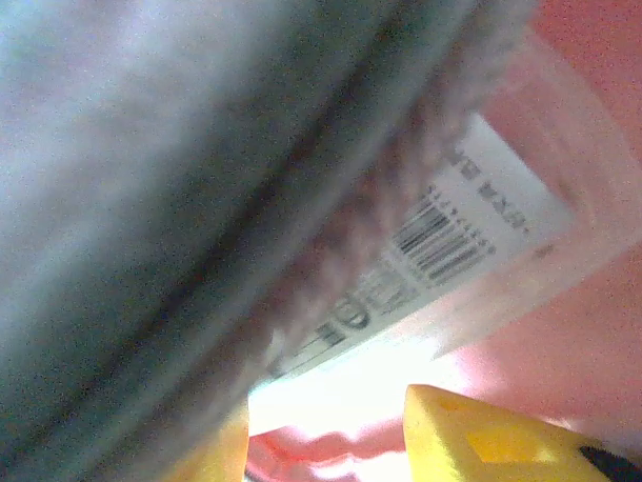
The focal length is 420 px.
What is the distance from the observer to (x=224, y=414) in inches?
3.02

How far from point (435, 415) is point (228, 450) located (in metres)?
0.04

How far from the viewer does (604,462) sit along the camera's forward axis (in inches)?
2.33

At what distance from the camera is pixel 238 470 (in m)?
0.08

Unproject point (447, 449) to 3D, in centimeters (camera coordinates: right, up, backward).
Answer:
(2.0, -3.3, -6.5)

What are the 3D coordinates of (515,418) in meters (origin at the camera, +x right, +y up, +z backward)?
(0.035, -0.032, -0.072)

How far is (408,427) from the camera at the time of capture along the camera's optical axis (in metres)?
0.09

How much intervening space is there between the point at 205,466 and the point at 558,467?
5.2 centimetres

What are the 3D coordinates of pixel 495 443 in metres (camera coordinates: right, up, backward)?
(0.031, -0.036, -0.071)

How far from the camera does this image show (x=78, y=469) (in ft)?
0.19

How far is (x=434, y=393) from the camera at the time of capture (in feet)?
0.27

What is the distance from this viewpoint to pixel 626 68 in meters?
0.08

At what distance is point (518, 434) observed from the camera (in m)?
0.07

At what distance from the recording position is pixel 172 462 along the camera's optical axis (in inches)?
2.41

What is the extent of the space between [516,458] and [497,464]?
16 mm
